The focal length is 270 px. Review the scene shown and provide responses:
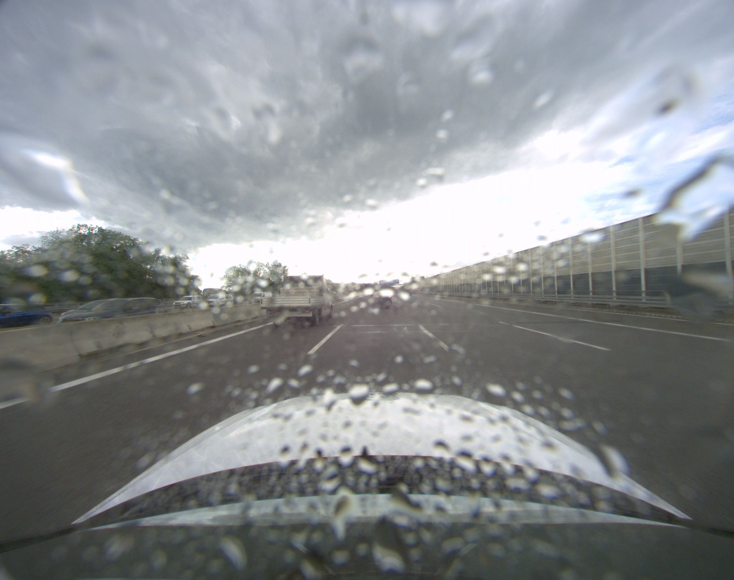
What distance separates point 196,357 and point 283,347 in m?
2.05

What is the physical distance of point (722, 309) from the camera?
11615 millimetres

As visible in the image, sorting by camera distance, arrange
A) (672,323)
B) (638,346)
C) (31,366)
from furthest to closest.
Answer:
(672,323)
(638,346)
(31,366)

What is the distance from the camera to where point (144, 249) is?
230 ft

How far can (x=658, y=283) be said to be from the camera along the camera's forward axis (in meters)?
15.7

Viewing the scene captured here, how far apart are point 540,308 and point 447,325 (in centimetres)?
1110

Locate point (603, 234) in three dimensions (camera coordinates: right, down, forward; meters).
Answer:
(16.23, -3.72, 19.29)

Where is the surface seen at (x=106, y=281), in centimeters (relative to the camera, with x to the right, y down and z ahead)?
(-5838, -162, 6045)

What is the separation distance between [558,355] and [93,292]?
82665 mm

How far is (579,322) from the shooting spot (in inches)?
448

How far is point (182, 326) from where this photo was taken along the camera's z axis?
32.7ft

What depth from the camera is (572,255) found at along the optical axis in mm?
22326

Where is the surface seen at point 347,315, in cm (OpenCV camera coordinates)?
(-154, 168, 1720)

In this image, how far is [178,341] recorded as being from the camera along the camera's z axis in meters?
8.81

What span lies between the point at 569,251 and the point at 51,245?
84.2 metres

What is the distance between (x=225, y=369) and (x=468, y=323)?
9486 millimetres

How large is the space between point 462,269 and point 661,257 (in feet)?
121

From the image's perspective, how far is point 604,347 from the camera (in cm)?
682

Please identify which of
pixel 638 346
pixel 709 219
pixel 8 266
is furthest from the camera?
pixel 8 266

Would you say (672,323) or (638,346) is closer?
(638,346)

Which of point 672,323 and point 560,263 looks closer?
point 672,323

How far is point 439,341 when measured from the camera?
790 cm
